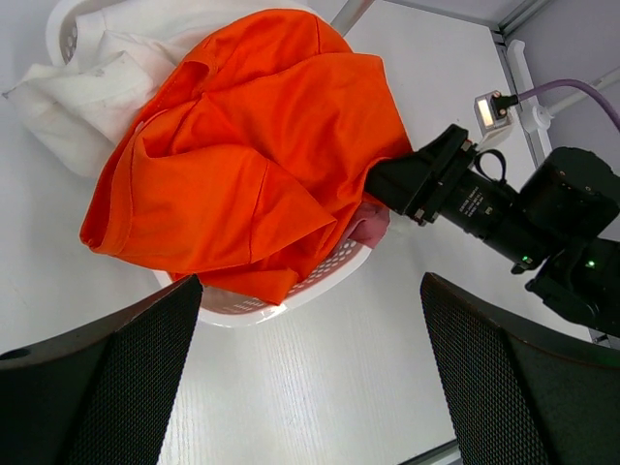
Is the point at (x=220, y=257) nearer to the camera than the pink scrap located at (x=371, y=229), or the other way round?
The point at (x=220, y=257) is the nearer one.
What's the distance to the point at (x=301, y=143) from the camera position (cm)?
Roughly 36.2 cm from the viewpoint.
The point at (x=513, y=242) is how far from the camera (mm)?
It's roughly 344 mm from the lens.
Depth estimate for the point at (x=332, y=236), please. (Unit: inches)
About 14.9 in.
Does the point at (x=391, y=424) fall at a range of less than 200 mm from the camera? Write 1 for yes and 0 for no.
0
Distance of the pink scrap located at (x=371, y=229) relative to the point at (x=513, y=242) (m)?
About 0.134 m.
